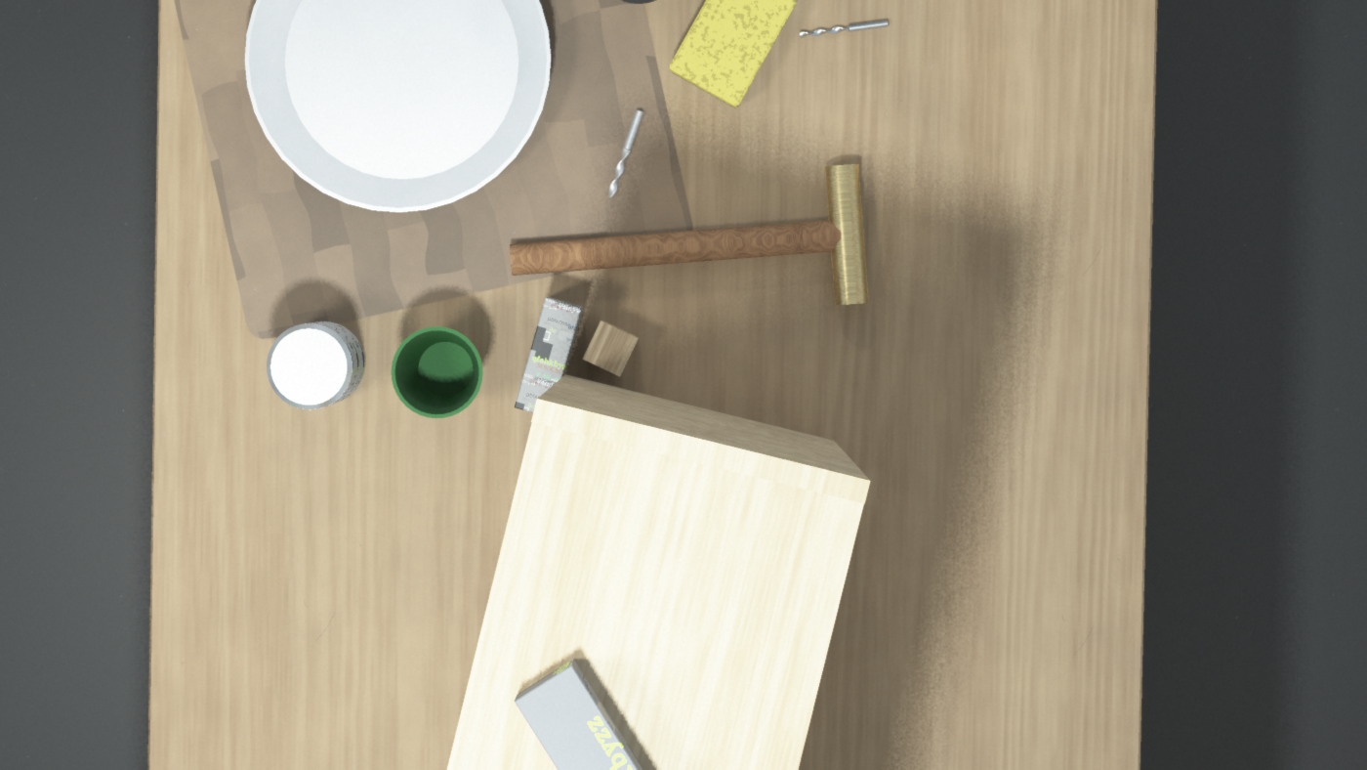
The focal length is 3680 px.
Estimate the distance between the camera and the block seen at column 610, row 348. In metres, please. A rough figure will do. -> 2.9 m
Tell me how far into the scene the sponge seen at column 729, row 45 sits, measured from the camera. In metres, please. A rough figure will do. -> 2.9 m
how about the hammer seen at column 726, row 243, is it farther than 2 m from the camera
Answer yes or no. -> yes
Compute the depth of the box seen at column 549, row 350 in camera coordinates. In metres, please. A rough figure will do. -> 2.9 m
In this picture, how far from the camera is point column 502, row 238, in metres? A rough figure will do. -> 2.9 m
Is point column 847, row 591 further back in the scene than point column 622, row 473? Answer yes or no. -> yes
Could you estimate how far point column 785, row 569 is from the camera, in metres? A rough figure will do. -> 2.4 m
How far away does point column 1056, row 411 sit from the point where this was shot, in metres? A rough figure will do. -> 2.9 m
